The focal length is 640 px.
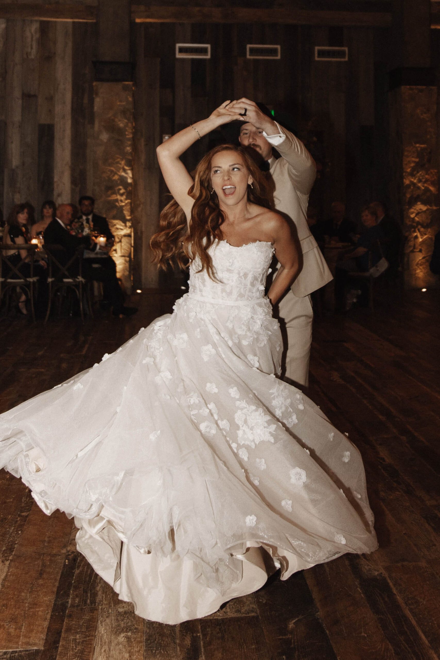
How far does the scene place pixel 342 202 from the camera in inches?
373

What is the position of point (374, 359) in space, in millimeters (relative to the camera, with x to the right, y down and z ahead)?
(1251, 240, 5164)

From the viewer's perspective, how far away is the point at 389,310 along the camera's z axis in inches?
302

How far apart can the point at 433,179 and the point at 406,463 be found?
7200 millimetres

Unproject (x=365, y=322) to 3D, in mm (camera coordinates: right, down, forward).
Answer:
(1567, -79, 6871)

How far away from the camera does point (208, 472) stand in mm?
1733

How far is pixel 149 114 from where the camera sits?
938cm

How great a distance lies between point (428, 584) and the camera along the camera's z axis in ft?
6.55

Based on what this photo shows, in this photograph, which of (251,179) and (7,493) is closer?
(251,179)

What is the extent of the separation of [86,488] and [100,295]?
739cm

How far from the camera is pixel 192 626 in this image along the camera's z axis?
1.79 meters

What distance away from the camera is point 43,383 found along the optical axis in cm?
441

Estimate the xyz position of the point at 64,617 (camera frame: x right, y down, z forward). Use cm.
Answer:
(-45, 82, 182)

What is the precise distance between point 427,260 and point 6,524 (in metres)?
8.10

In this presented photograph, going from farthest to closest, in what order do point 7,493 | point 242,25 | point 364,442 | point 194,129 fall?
point 242,25 > point 364,442 > point 7,493 > point 194,129

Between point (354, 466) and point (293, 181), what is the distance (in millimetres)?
1119

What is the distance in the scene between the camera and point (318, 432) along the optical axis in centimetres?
208

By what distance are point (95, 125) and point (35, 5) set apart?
2.06m

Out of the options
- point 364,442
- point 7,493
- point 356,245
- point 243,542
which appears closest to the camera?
point 243,542

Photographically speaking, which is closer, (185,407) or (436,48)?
(185,407)

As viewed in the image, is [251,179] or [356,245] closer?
[251,179]

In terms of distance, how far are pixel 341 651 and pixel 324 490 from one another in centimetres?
42

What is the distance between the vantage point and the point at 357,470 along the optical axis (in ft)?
6.93
